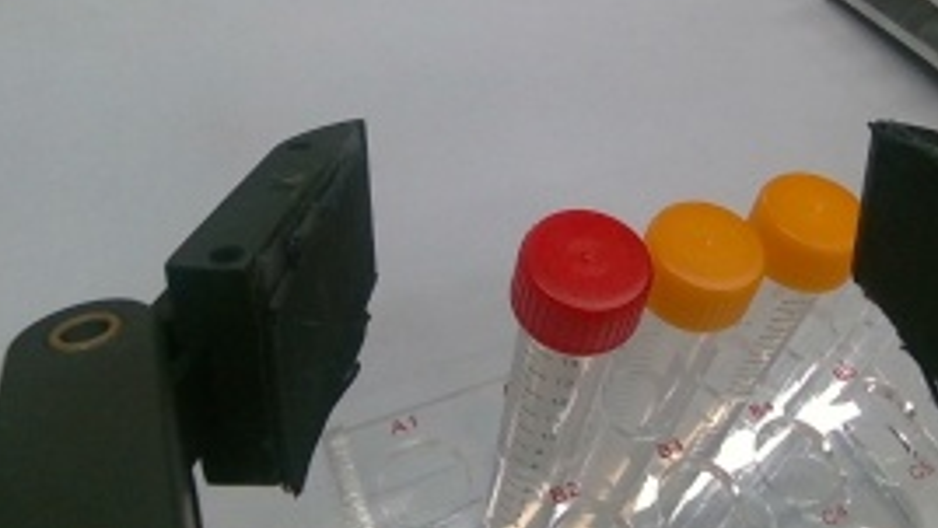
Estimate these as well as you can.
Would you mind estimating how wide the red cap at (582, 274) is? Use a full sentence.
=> The red cap at (582, 274) is approximately 19 mm in width.
